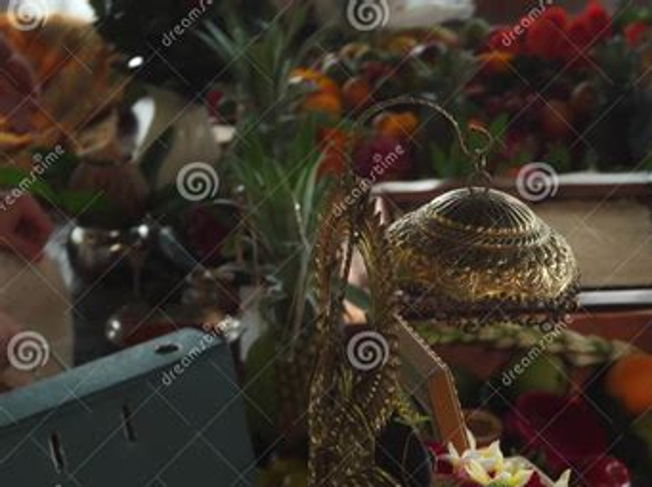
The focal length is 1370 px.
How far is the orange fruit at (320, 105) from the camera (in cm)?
263.1
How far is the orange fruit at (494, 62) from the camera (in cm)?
290.0
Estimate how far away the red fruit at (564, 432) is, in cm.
178.0
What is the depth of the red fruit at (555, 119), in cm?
274.0
